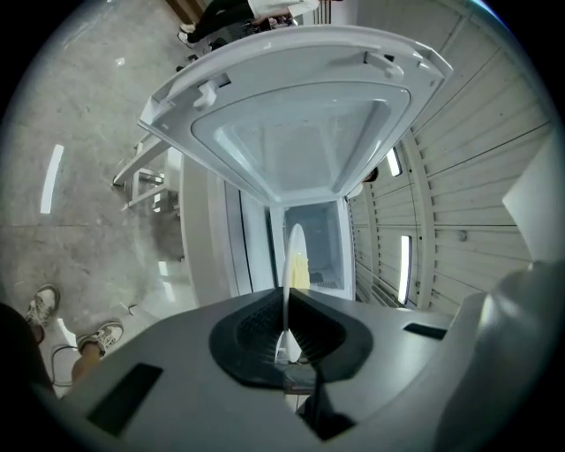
Depth of the point at column 327, row 156 from the viewer? Roughly is fine.
16 cm
What's the camera depth reading for the point at column 232, row 120? Roughly is fine.
9 cm
How far back from the point at column 230, row 139 is the point at column 314, row 269 along the optical axis? Roughly is fine.
49 cm
Is the point at column 385, row 260 nearer the camera than the point at column 295, row 131, or is it the reverse?
the point at column 295, row 131
Depth to the point at column 279, row 229, please. Roughly is fine.
40 cm
Find the real distance, not the image one, between the point at column 327, row 156 and the point at column 279, row 229. Roughly is fine.
27 cm
Report the point-to-point distance between the point at column 295, row 131 and the point at column 230, row 139. Roughly is fine.
6 cm
need distance the point at column 232, row 120 to the point at column 385, row 260
Roughly is fine.
374 cm
